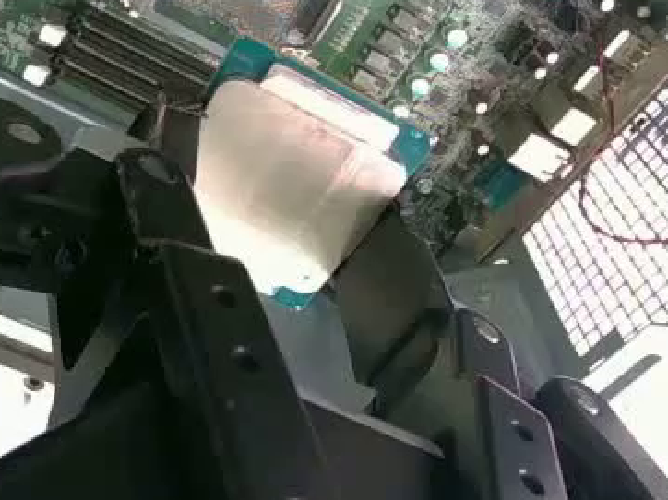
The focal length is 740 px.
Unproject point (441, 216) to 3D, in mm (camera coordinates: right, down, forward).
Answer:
(54, -17, 382)

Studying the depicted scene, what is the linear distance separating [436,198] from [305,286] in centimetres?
22.7

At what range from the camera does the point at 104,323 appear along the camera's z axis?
95 millimetres

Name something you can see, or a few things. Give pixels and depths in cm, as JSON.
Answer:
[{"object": "cpu", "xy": [296, 165], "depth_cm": 13.9}]

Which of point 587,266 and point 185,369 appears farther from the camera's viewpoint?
point 587,266

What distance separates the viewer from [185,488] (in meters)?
0.069

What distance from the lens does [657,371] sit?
261mm

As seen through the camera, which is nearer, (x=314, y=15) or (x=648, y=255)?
(x=648, y=255)

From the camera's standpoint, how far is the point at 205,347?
7.5 cm

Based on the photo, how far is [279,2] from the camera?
300mm

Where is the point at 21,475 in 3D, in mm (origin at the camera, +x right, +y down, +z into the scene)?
(-27, 19, 61)

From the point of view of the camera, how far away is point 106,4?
0.976ft

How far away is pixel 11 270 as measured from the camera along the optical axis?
97mm

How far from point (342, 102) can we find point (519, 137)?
0.678 ft

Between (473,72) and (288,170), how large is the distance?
21.8 centimetres

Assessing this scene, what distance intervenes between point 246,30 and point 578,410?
236mm

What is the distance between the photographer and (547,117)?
0.330 m
